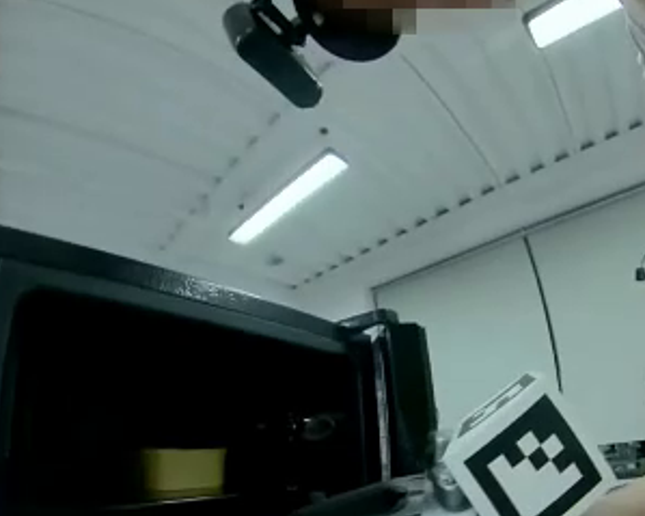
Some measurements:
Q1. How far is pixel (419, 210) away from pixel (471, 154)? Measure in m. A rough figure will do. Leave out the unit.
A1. 0.8

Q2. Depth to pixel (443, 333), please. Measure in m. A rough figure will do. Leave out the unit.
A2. 3.3

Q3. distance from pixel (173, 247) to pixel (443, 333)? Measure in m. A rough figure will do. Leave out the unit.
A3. 3.0

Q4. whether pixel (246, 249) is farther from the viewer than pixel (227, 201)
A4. Yes.

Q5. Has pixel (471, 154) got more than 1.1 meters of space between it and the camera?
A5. Yes.

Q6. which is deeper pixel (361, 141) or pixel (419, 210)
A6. pixel (419, 210)

